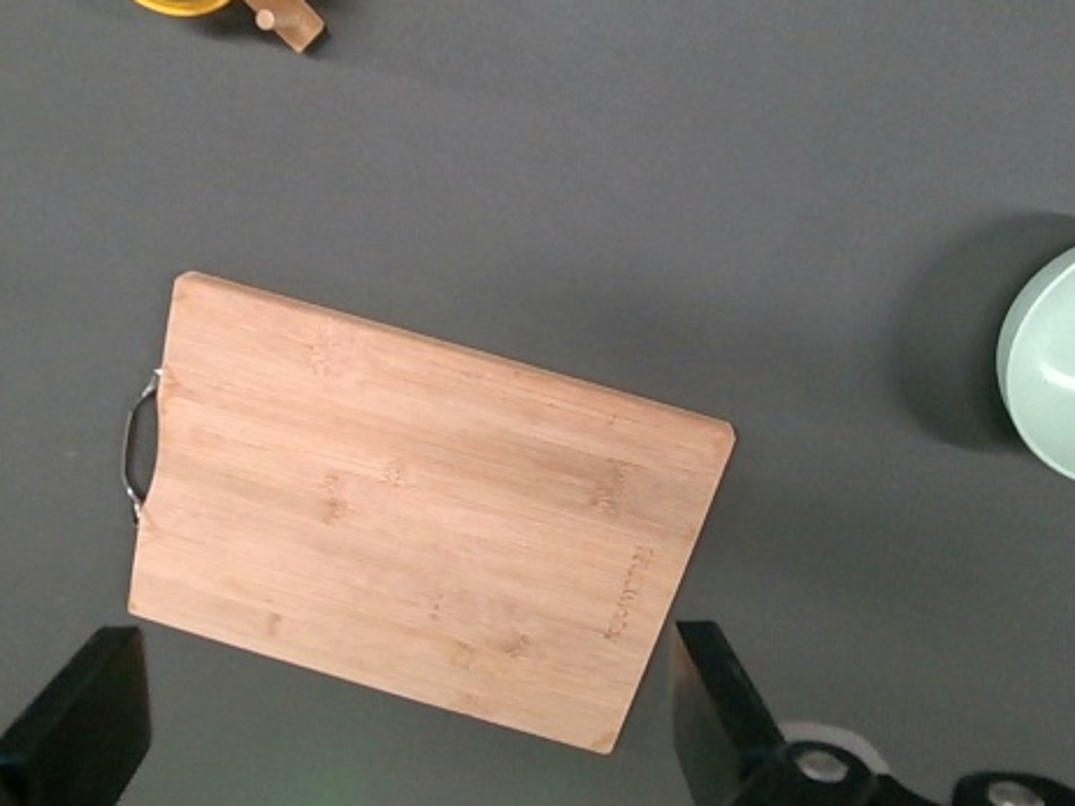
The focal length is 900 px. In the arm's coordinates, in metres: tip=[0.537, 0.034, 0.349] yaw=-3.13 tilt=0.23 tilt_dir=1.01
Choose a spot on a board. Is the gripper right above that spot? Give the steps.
Board: pixel (386, 507)
Spot straight below the gripper: (529, 276)
Gap right in the image: about -0.086 m
Gap up in the image: about -0.141 m
Image right, in the arm's axes = (cos(yaw), sin(yaw)) = (cos(-3.13), sin(-3.13)) = (-1.000, -0.012)
Image up, in the arm's axes = (-sin(yaw), cos(yaw)) = (0.012, -1.000)
Move = gap right * image right + gap up * image up = -0.086 * (-1.000, -0.012) + (-0.141) * (0.012, -1.000) = (0.084, 0.142) m
Target = tip + move = (0.537, 0.034) + (0.084, 0.142) = (0.621, 0.176) m
Length of the move = sqrt(0.084^2 + 0.142^2) = 0.165 m
Lined up (within 0.02 m)? 0.165 >= 0.02, so no
